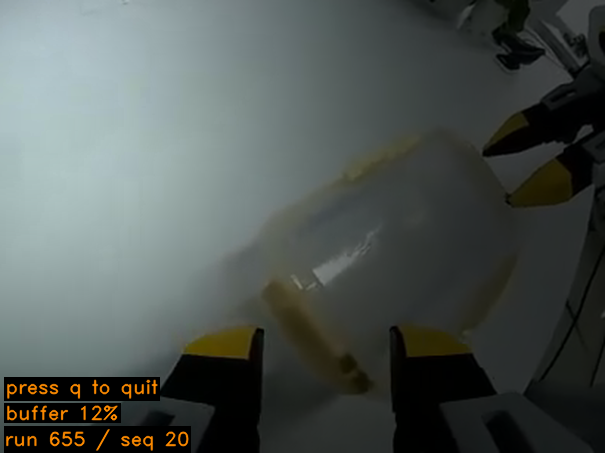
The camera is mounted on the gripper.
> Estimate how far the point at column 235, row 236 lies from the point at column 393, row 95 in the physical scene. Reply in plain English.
That's roughly 9.4in.
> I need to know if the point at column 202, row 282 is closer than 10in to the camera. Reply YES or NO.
YES
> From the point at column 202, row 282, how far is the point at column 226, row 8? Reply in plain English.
Looks like 11.7in.
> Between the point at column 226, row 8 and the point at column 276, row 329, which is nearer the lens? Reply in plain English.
That's the point at column 276, row 329.
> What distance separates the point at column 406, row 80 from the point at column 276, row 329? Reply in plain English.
Roughly 12.6in in a straight line.
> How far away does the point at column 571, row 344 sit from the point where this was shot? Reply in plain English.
Looks like 54.5in.
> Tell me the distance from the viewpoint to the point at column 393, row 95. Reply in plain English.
It's roughly 12.5in from the lens.
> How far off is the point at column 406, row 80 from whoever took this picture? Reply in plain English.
Around 13.4in.
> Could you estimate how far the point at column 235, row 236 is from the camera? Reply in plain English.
The depth is 8.0in.
